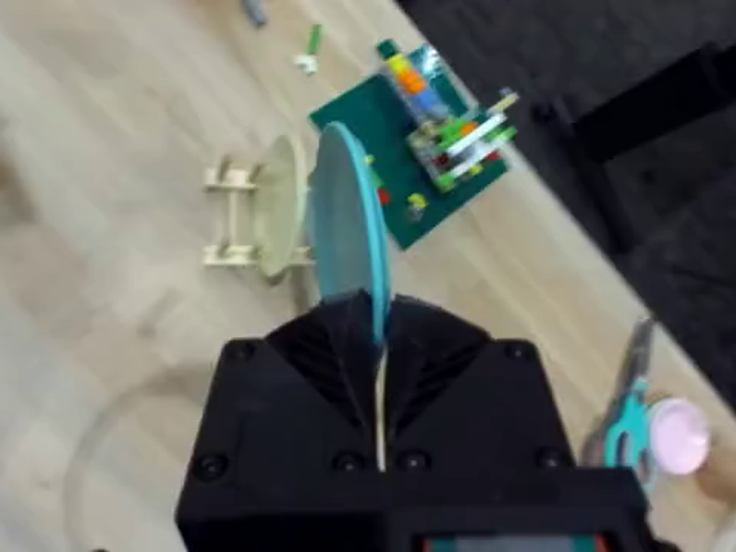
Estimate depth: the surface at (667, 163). 75.1 in
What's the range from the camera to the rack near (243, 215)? 19.7 in
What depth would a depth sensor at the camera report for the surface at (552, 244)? 24.3 in
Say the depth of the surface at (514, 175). 24.1 in
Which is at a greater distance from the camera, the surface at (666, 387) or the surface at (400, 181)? The surface at (666, 387)
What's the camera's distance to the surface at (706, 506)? 25.3 in
